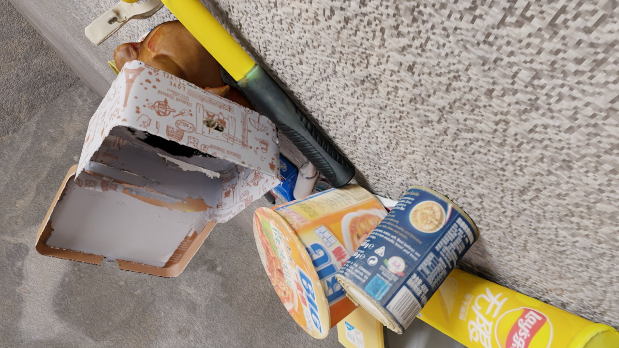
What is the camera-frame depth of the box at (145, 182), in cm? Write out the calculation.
Edge pixels: (176, 76), (89, 263)
Physical size parallel to the image plane ≈ 23.2 cm
Apparent size = sqrt((176 - 89)^2 + (263 - 76)^2) = 206 px
Focal length ≈ 440 px
Depth = focal length * physical size / apparent size = 440 * 23.2 / 206 = 49.6 cm
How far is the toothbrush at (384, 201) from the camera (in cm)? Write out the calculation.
Edge pixels: (317, 182), (396, 202)
Physical size parallel to the image plane ≈ 9.7 cm
Apparent size = sqrt((396 - 317)^2 + (202 - 182)^2) = 81 px
Depth = focal length * physical size / apparent size = 440 * 9.7 / 81 = 52.7 cm
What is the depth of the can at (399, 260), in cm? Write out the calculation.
Edge pixels: (452, 201), (366, 310)
Physical size parallel to the image plane ≈ 12.3 cm
Apparent size = sqrt((452 - 366)^2 + (310 - 201)^2) = 139 px
Depth = focal length * physical size / apparent size = 440 * 12.3 / 139 = 38.9 cm
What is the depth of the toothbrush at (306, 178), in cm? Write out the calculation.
Edge pixels: (310, 162), (301, 198)
Physical size parallel to the image plane ≈ 5.0 cm
Apparent size = sqrt((310 - 301)^2 + (198 - 162)^2) = 37 px
Depth = focal length * physical size / apparent size = 440 * 5.0 / 37 = 59.5 cm
